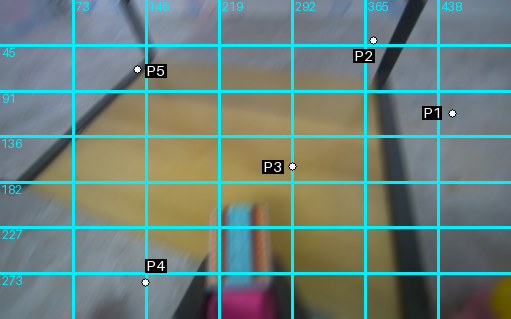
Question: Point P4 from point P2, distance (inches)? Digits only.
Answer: 14.1

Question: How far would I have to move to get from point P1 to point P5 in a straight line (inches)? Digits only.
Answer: 13.6

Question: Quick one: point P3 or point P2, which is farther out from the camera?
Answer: point P2

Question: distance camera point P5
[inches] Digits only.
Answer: 9.2

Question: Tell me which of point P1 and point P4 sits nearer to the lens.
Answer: point P4

